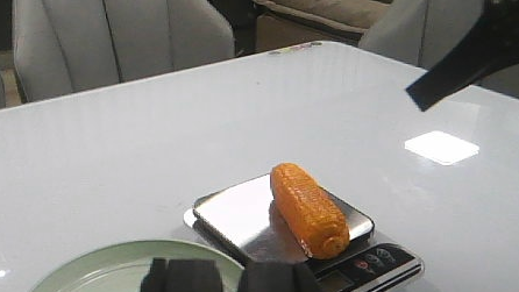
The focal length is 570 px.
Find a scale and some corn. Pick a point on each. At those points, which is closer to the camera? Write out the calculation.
Scale: at (237, 218), depth ≈ 54.9 cm
Corn: at (318, 225), depth ≈ 47.6 cm
Comparison: 47.6 < 54.9
Closer: corn
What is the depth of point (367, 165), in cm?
72.1
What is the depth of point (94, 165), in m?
0.721
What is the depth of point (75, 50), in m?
1.201
